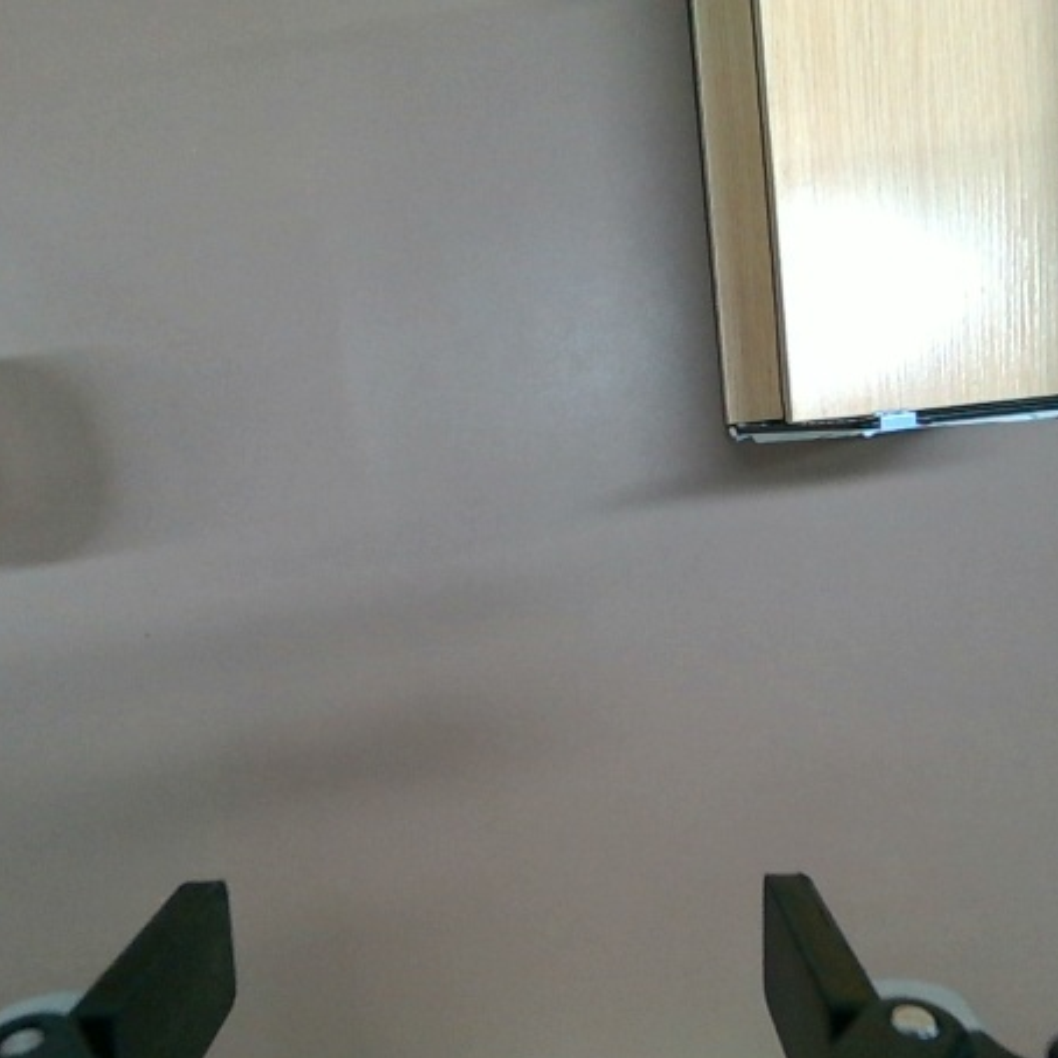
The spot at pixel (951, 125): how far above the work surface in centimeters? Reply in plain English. Measured up from the work surface, the spot at pixel (951, 125) is at 15.4 cm.
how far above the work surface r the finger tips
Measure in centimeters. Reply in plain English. The fingertips are 48.3 cm off the work surface.
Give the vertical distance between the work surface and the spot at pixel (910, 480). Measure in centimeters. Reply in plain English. The spot at pixel (910, 480) is 0.0 cm above the work surface.
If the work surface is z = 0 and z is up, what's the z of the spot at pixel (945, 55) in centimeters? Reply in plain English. The spot at pixel (945, 55) is 15.4 cm above the work surface.
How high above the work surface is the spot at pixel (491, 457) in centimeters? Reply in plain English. The spot at pixel (491, 457) is 0.0 cm above the work surface.
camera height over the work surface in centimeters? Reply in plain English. The camera is 62.9 cm above the work surface.
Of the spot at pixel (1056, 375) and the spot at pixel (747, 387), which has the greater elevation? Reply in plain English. Of the spot at pixel (1056, 375) and the spot at pixel (747, 387), the spot at pixel (1056, 375) is higher.
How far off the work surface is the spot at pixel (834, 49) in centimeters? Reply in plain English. Relative to the work surface, the height of the spot at pixel (834, 49) is 15.6 cm.
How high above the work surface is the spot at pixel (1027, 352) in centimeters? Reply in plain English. The spot at pixel (1027, 352) is 15.5 cm above the work surface.
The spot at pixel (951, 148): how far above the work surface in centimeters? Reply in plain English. Measured up from the work surface, the spot at pixel (951, 148) is at 15.4 cm.
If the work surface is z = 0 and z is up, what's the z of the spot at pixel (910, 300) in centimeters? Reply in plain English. Measured up from the work surface, the spot at pixel (910, 300) is at 15.5 cm.
